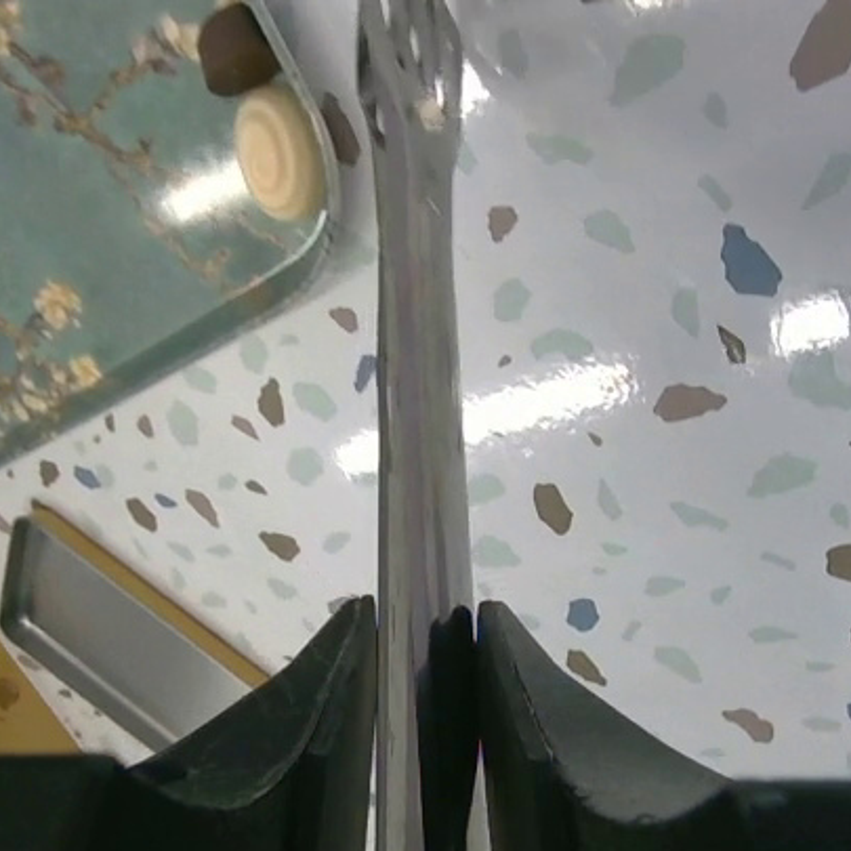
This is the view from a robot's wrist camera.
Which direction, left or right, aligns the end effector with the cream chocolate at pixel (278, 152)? Left.
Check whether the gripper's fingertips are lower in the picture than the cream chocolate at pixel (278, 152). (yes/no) Yes.
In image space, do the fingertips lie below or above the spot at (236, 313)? Below.
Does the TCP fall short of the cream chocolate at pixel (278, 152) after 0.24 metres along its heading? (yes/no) No.
